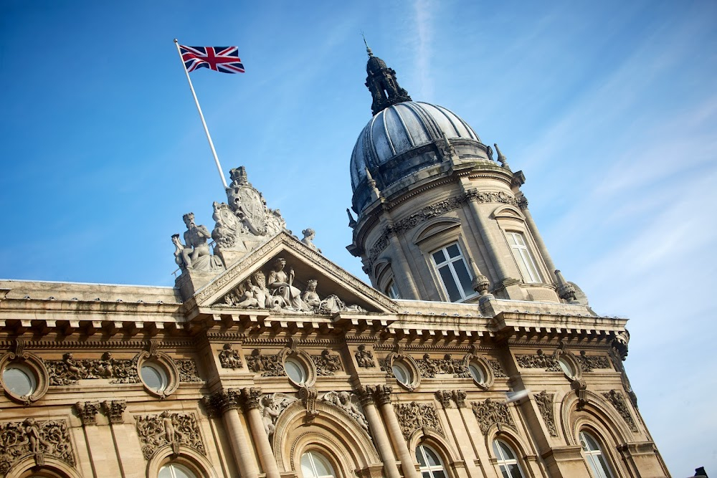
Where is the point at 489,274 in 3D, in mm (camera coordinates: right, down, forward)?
(5245, 1408, 38906)

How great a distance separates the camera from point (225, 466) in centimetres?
2330

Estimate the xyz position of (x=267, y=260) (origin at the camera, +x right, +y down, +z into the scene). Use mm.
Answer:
(-2490, 590, 26641)

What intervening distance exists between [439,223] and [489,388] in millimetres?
10334

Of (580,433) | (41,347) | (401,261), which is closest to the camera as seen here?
(41,347)

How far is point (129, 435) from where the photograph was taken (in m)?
22.0

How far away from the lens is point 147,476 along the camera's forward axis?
21703 mm

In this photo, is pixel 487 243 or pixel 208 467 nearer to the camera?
pixel 208 467

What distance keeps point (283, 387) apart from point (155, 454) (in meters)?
4.60

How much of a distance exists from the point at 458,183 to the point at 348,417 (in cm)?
1614

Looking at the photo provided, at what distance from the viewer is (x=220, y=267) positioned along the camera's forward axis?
26.0 metres

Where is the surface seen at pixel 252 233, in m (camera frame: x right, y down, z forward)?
(-3.04, -0.16, 27.70)

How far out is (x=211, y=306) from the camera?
24375mm

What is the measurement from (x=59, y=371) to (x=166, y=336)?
302cm

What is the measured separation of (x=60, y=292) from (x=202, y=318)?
354 centimetres

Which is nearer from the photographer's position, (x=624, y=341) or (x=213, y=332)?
(x=213, y=332)

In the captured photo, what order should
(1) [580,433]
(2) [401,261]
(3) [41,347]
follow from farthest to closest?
(2) [401,261] > (1) [580,433] > (3) [41,347]

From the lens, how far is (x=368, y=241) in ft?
140

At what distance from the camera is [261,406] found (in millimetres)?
24922

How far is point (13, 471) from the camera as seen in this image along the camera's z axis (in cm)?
1977

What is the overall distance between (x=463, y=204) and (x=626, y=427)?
11049mm

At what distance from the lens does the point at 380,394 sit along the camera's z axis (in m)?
27.7

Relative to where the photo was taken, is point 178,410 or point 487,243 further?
point 487,243
